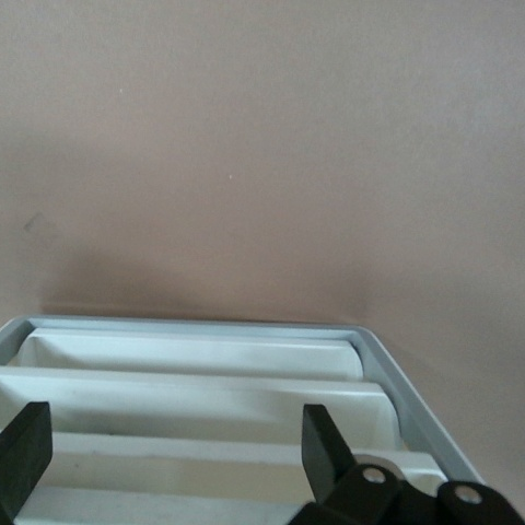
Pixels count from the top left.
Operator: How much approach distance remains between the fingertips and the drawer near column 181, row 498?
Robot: 5 millimetres.
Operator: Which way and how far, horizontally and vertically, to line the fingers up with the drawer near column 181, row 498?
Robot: Right by 1 millimetre, down by 33 millimetres.
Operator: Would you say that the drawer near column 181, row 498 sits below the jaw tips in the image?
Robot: Yes.
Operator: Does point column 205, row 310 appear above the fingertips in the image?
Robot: Yes.
